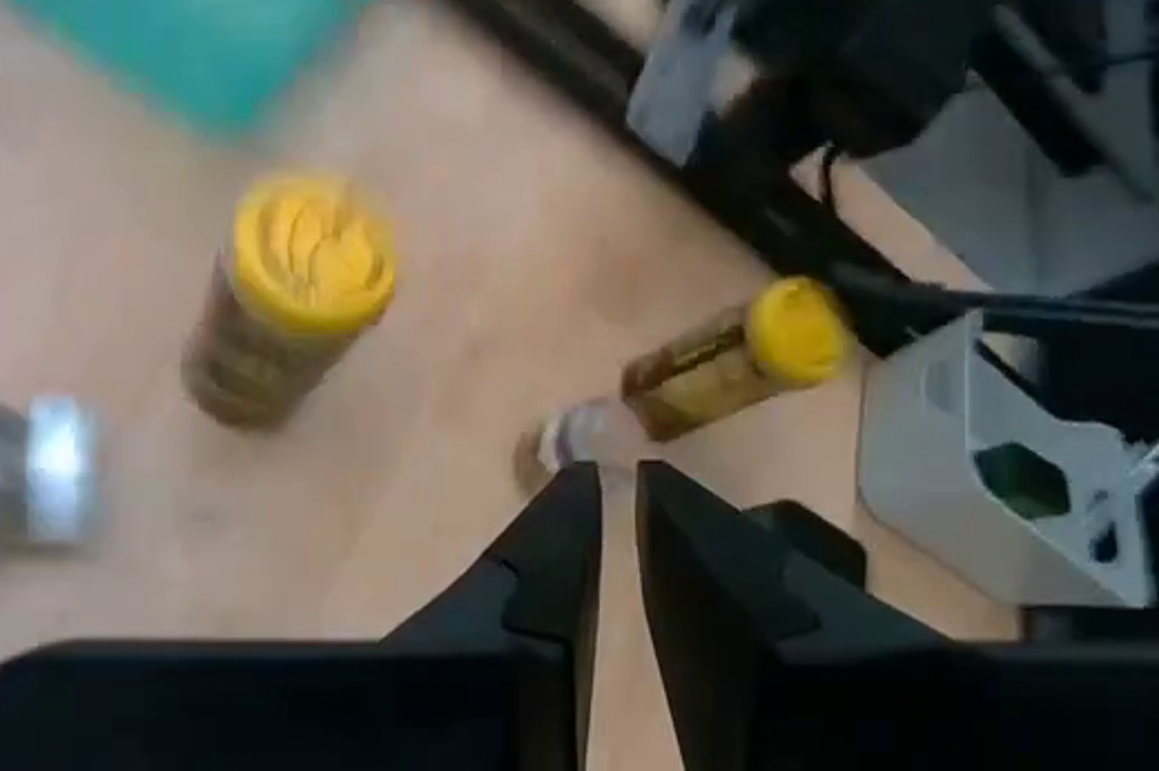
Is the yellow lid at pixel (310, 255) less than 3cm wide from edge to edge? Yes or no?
No.
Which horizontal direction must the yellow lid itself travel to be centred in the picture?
Right.
